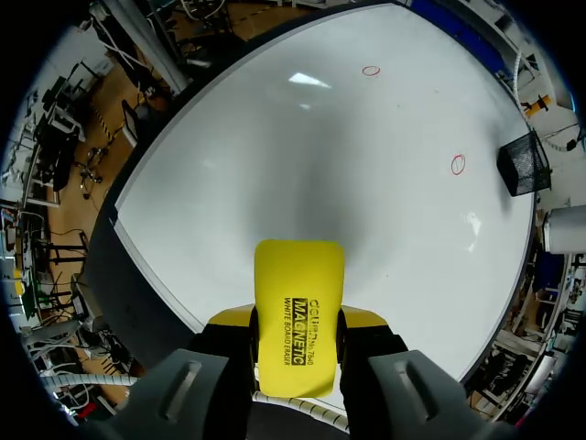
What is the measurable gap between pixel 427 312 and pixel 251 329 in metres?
0.193

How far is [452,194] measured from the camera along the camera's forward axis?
0.173m

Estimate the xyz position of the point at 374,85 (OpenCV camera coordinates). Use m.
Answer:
(0.098, -0.175, 0.184)

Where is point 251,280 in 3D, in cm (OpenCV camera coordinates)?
(-4.3, 5.1, 16.9)

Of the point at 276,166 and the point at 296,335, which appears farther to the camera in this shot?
the point at 276,166

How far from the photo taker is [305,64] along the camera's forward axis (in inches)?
7.35

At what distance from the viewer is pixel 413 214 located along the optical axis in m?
0.171

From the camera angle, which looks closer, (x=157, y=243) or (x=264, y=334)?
(x=264, y=334)

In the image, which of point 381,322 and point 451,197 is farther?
point 451,197

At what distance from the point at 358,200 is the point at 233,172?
0.123 meters

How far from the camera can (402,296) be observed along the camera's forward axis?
6.52 inches

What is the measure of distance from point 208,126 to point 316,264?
192 millimetres

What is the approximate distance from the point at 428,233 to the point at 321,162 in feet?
0.440

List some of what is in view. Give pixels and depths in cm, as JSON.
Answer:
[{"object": "eraser", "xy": [298, 313], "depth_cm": 8.8}]

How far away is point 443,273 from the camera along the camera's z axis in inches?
6.55

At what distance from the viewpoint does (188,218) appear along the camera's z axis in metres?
0.174

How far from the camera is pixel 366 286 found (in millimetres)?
167

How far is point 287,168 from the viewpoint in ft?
0.577
